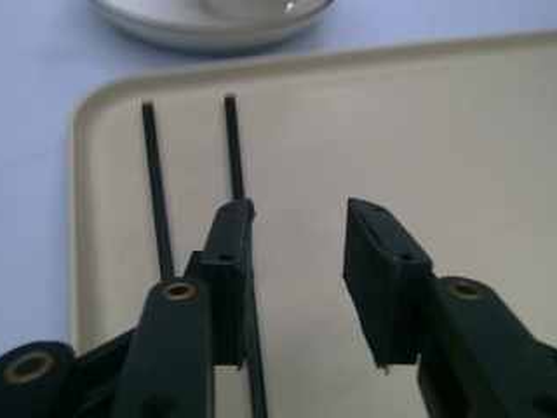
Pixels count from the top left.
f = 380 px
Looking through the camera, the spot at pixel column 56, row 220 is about 166 mm away.
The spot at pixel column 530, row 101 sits 252 mm from the camera.
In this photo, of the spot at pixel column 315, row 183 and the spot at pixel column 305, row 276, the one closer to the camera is the spot at pixel column 305, row 276.
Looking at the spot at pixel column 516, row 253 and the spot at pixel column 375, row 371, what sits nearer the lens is the spot at pixel column 375, row 371.
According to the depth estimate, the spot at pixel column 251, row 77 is 224 mm from the camera.
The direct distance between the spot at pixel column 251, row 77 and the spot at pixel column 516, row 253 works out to 167 mm.
